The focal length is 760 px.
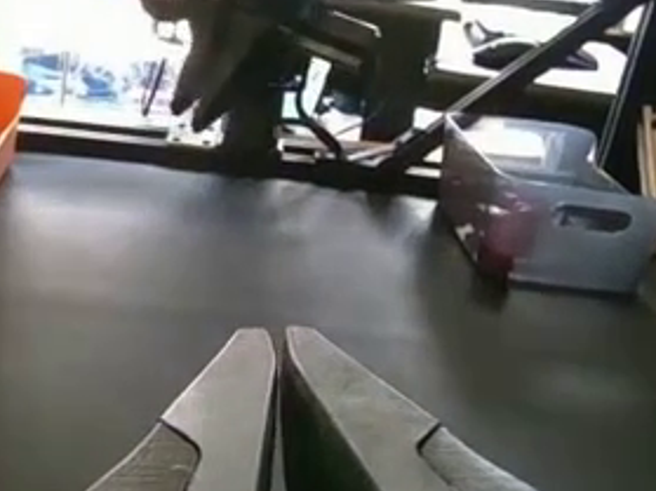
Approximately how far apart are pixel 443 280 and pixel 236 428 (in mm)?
512

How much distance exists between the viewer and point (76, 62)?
2916 mm

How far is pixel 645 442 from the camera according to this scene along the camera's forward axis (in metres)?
0.426

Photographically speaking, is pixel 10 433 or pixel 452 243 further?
pixel 452 243

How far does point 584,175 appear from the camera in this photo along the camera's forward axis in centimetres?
73.0

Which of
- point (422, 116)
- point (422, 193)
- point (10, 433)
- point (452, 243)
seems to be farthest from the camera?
point (422, 116)

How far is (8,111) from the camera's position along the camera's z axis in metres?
0.654

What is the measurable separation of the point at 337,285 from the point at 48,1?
106.45 inches

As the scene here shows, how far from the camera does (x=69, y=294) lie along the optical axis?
0.460 m

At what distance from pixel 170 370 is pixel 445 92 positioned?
762 millimetres

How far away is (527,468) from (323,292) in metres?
0.186

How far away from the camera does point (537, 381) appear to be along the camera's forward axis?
0.464m

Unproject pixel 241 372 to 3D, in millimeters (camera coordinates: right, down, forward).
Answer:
(-10, 15, 89)

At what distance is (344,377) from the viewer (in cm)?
9.0

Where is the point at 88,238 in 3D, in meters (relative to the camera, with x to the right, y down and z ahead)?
(-0.177, -0.005, 0.542)

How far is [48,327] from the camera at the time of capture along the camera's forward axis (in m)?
0.422

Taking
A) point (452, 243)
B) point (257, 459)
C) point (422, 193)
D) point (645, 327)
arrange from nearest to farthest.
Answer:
1. point (257, 459)
2. point (645, 327)
3. point (452, 243)
4. point (422, 193)

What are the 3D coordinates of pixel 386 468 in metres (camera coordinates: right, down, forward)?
(0.005, 0.019, 0.068)

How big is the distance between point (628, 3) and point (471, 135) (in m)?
0.173

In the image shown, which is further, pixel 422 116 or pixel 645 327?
pixel 422 116

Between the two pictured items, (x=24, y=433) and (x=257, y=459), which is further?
(x=24, y=433)

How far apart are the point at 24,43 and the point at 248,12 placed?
2570mm

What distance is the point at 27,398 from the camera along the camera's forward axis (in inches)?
14.23
